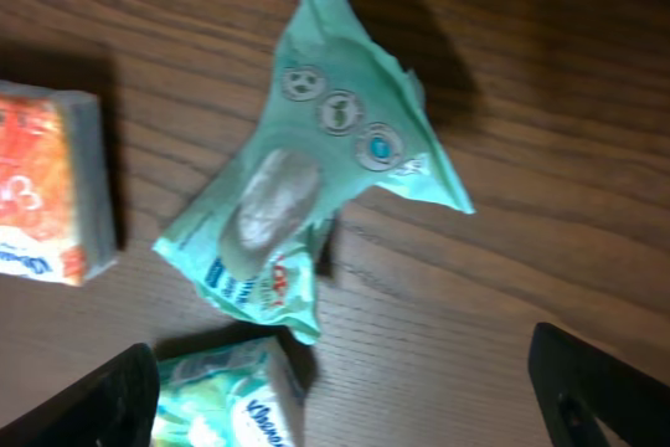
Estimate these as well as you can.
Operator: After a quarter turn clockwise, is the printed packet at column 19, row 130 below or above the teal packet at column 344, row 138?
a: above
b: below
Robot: a
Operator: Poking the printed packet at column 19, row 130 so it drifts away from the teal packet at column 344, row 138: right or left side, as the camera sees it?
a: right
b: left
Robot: a
